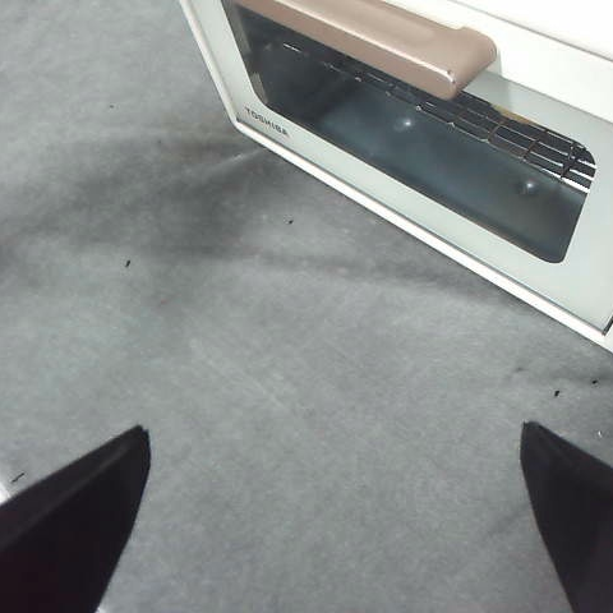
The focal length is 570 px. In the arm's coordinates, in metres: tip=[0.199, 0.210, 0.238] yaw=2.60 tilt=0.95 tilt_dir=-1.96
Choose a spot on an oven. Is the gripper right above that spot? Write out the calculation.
Oven: at (524, 190)
Where the gripper would land: (417, 577)
Offset right in the image ≈ 0.089 m
Offset up in the image ≈ 0.232 m
Image right, in the arm's axes = (cos(yaw), sin(yaw)) = (cos(2.60), sin(2.60)) = (-0.857, 0.516)
Image up, in the arm's axes = (-sin(yaw), cos(yaw)) = (-0.516, -0.857)
Move = offset right · image right + offset up · image up = 0.089 · (-0.857, 0.516) + 0.232 · (-0.516, -0.857) = (-0.196, -0.153) m
New position = tip + move = (0.199, 0.210) + (-0.196, -0.153) = (0.003, 0.057) m
Distance to move = √((-0.196)² + (-0.153)²) = 0.249 m
Lined up (within 0.02 m)? 0.249 ≥ 0.02, so no
